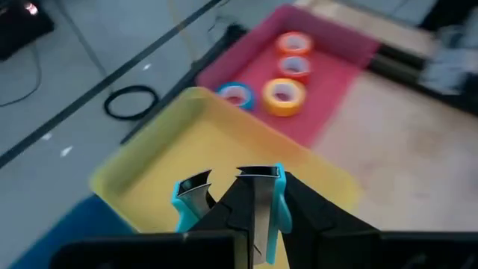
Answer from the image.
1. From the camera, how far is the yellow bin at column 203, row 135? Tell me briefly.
About 38 cm.
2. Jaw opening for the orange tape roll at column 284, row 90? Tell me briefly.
Around 7 cm across.
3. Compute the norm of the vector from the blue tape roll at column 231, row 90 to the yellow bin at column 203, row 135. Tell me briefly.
Just about 9 cm.
